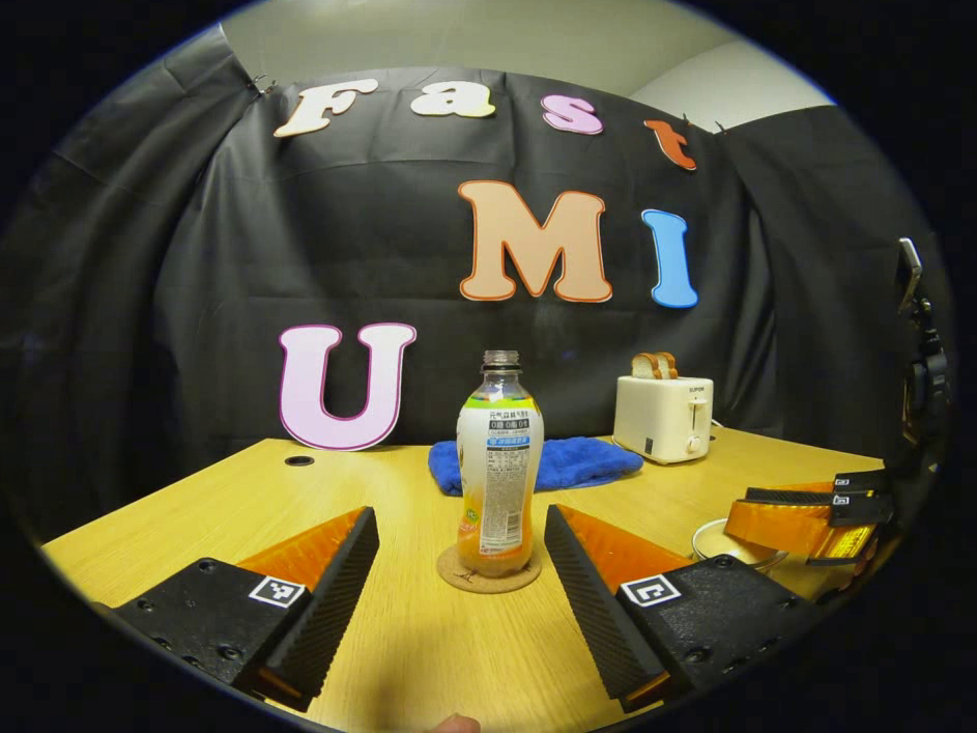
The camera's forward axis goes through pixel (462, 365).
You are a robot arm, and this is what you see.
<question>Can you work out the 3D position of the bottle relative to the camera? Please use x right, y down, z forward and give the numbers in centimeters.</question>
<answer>(2.1, 4.3, 19.7)</answer>
